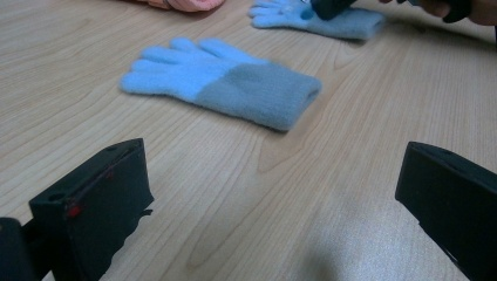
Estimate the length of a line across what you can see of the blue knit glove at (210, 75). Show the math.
Actual size ≈ 13.3 cm
Endpoints: (141, 58), (312, 101)
Apparent size = √((312 − 141)² + (101 − 58)²) = 176 px
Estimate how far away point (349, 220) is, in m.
0.128
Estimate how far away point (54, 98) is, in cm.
16.8
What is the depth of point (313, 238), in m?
0.120
